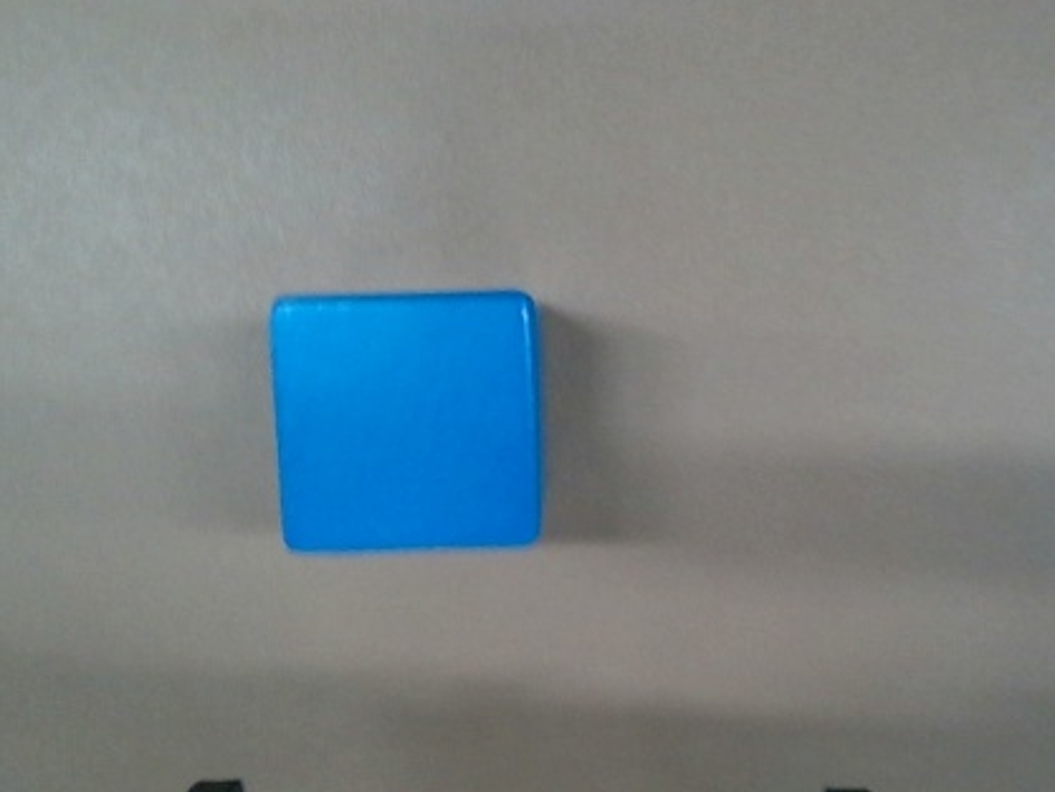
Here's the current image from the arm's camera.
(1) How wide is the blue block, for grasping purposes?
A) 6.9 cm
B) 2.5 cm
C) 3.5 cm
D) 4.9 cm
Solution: D
